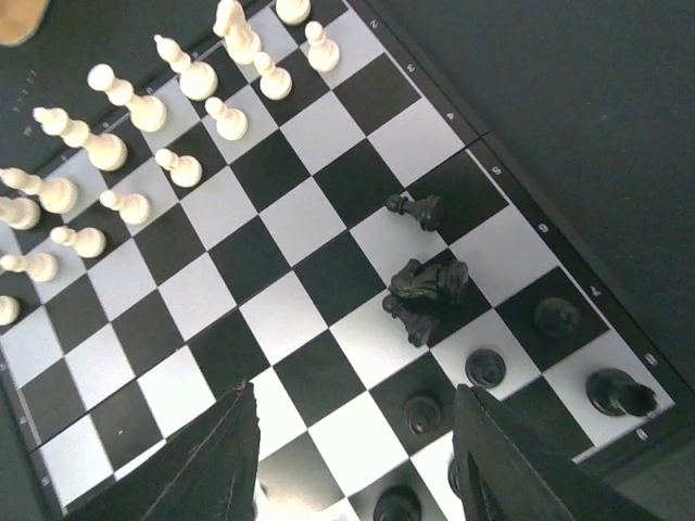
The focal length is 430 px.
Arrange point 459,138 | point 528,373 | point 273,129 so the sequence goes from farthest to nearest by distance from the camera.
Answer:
point 273,129
point 459,138
point 528,373

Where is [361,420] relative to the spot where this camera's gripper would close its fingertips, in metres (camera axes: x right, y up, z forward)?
(0.005, -0.034, 0.083)

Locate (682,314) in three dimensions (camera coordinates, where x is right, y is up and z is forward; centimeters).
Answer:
(14.0, -2.2, 17.3)

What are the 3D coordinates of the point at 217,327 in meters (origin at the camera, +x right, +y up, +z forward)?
(-0.059, -0.031, 0.200)

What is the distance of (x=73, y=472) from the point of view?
8.08 inches

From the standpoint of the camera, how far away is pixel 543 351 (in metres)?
0.168

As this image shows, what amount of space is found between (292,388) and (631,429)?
0.134m

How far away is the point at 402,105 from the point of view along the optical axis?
0.650ft

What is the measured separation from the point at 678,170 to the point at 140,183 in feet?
0.836

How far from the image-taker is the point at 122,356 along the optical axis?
0.209 meters

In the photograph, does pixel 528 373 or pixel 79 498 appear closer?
pixel 528 373

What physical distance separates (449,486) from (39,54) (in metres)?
0.349

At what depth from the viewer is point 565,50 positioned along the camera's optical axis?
20.1 cm

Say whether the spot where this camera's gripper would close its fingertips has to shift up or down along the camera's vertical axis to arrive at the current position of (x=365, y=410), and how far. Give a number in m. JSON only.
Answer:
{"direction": "down", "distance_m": 0.030}

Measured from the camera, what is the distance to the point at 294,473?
7.14 inches

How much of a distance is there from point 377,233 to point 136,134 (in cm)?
14.5

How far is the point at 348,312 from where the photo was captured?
18.8cm

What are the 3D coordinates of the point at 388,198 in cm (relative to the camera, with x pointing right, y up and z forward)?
(2.0, 2.9, 19.1)

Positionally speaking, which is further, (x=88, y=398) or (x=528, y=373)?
(x=88, y=398)

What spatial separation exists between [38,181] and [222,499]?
20.9cm

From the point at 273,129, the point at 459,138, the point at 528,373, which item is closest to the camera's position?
the point at 528,373

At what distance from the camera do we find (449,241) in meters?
0.183

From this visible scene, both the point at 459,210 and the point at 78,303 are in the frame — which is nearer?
the point at 459,210

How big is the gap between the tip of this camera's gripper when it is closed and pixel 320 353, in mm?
93

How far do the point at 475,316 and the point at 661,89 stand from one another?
0.440 ft

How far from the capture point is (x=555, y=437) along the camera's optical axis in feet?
0.532

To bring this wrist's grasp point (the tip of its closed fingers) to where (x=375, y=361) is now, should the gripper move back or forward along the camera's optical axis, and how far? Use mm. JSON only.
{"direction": "forward", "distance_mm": 86}
